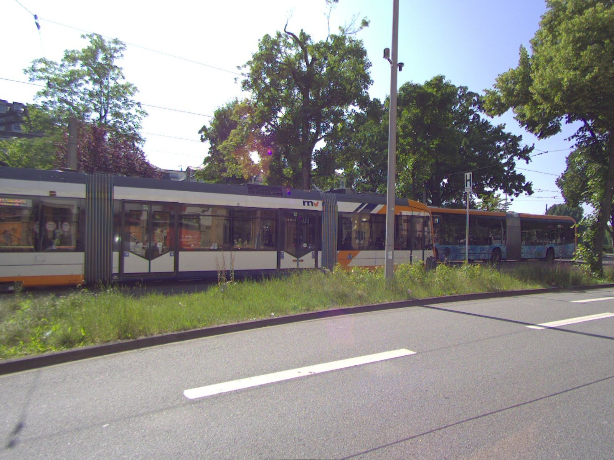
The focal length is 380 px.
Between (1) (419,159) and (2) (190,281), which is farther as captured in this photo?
(1) (419,159)

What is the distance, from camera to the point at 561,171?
5043cm

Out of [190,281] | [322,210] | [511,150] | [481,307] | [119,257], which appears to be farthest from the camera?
[511,150]

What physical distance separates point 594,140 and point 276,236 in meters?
13.5

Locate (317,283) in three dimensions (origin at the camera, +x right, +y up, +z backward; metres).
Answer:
(0.24, -1.22, -8.86)

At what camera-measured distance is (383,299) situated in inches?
337

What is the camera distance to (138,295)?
314 inches

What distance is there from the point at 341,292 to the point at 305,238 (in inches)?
246

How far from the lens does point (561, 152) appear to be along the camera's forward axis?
166ft

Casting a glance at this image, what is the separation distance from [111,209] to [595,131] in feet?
58.0

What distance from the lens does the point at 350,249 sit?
15.0 meters

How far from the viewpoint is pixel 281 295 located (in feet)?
27.1

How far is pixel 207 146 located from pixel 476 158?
32679mm

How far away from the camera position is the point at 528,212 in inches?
1061

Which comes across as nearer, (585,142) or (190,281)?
(190,281)

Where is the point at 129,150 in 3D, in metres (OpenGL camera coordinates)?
(-10.55, 4.56, -22.52)

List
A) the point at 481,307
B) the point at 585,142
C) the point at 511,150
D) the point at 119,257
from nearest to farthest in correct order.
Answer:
the point at 481,307 < the point at 119,257 < the point at 585,142 < the point at 511,150

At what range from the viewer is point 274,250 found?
13.4 metres

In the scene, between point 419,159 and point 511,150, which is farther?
point 511,150

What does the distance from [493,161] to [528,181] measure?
5499 millimetres

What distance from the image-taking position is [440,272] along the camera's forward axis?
10.9 meters

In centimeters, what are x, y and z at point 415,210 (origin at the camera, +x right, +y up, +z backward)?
(480, 82, -1674)

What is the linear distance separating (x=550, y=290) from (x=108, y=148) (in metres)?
24.0
